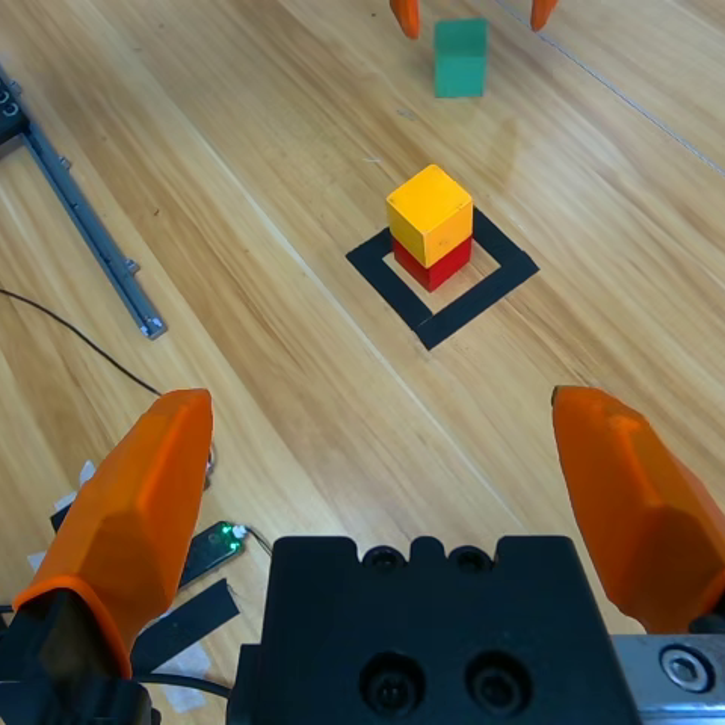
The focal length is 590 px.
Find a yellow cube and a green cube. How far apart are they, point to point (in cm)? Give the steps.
Yellow cube: pixel (431, 212), depth ≈ 36.5 cm
Green cube: pixel (458, 41), depth ≈ 45.9 cm
Offset across the image ≈ 16.4 cm
Depth offset = 45.9 - 36.5 = 9.4 cm
Distance = √(offset across the image² + depth offset²) = √(16.4² + 9.4²) = 18.9 cm
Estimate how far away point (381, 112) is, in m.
0.496
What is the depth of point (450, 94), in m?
0.490
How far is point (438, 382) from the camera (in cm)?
41.1
